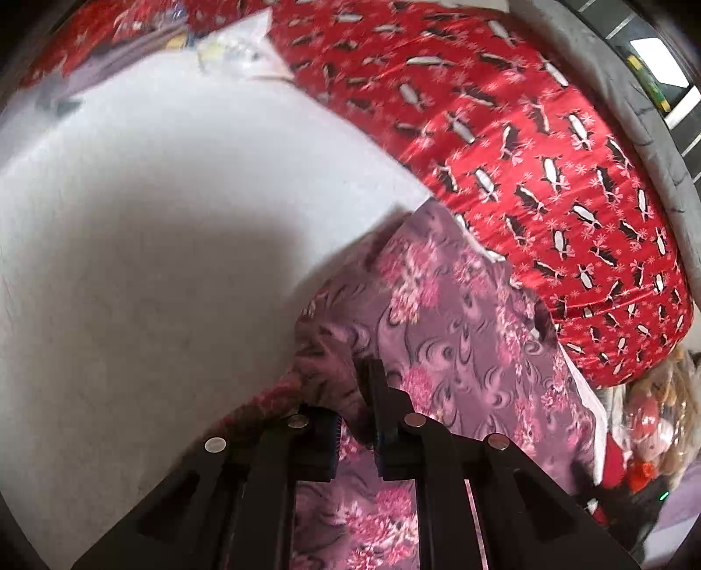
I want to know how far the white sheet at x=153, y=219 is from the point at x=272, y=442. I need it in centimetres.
It's about 15.9 centimetres.

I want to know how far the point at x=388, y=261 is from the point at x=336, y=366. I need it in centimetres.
It's about 8.4 centimetres.

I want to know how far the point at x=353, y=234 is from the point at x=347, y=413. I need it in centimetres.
It's about 15.8 centimetres.

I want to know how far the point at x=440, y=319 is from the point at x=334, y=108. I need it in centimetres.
It's about 39.2 centimetres.

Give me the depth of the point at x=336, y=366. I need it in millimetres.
Depth: 106 millimetres.

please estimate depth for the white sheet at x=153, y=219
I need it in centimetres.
The white sheet at x=153, y=219 sits about 13.7 centimetres away.

